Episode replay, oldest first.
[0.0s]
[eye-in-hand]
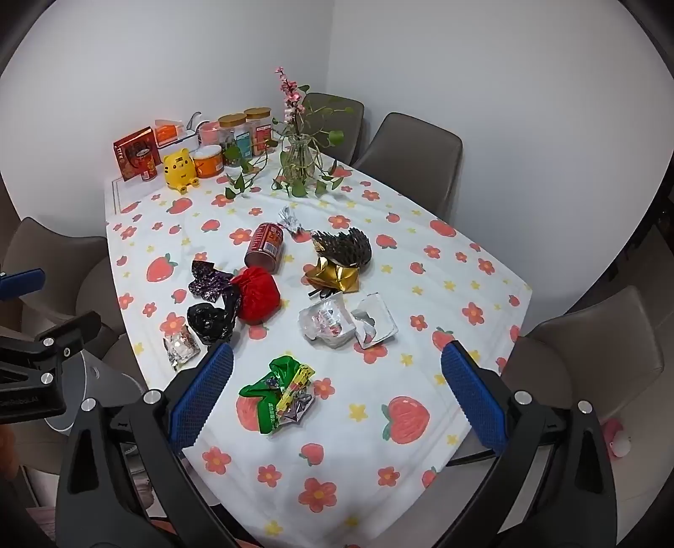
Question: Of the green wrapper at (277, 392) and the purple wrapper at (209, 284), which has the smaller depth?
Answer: The green wrapper.

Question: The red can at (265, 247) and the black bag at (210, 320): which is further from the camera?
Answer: The red can.

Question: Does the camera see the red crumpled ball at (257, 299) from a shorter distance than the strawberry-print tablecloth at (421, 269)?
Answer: Yes.

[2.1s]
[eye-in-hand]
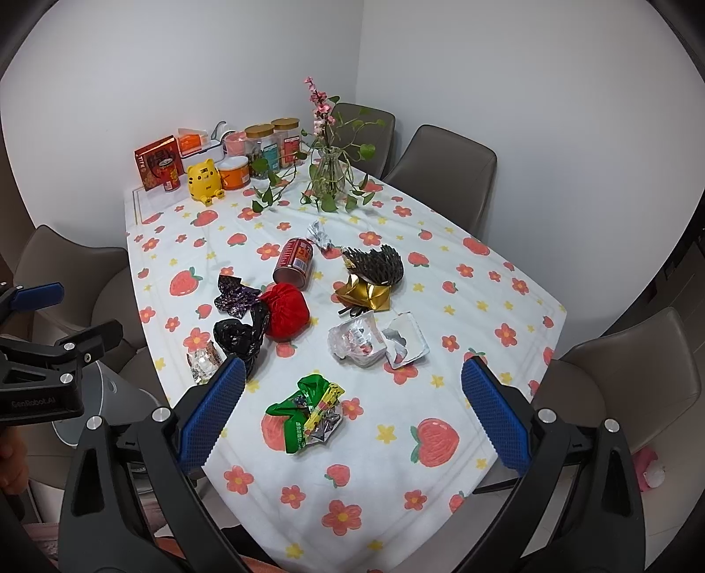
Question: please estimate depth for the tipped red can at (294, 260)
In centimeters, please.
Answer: Roughly 49.2 cm.

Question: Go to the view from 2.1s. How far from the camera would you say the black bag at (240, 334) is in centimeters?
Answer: Roughly 36.5 cm.

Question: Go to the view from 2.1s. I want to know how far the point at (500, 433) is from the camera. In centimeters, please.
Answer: Roughly 7.4 cm.

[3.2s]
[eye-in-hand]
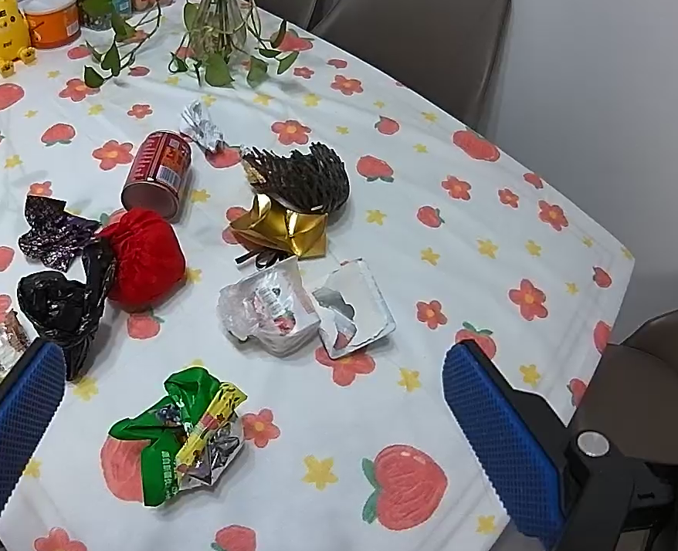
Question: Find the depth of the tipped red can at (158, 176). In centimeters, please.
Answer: Roughly 45.5 cm.

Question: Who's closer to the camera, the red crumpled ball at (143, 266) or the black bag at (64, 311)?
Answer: The black bag.

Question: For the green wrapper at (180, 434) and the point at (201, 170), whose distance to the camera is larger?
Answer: The point at (201, 170).

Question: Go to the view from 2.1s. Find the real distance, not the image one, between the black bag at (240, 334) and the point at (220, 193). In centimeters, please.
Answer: Roughly 57.2 cm.

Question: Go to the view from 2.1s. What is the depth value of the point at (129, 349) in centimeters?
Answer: Roughly 66.0 cm.

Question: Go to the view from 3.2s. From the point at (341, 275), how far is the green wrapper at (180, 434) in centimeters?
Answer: Roughly 21.0 cm.

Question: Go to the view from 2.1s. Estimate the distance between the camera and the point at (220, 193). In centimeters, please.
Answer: Roughly 74.1 cm.

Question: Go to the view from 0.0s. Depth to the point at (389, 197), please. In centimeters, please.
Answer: Roughly 73.5 cm.

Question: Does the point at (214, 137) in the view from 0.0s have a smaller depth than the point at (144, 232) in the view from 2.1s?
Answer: No.

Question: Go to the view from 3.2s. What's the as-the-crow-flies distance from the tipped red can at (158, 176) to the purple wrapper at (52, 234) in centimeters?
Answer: Roughly 13.0 cm.

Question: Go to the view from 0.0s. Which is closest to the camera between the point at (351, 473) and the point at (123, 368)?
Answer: The point at (351, 473).

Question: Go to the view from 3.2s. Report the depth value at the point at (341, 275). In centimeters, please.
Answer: Roughly 45.5 cm.

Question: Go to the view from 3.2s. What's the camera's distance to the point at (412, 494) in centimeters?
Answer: Roughly 39.1 cm.

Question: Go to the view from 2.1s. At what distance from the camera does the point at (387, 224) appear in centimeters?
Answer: Roughly 69.3 cm.

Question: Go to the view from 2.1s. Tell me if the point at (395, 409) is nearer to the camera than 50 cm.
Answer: Yes.

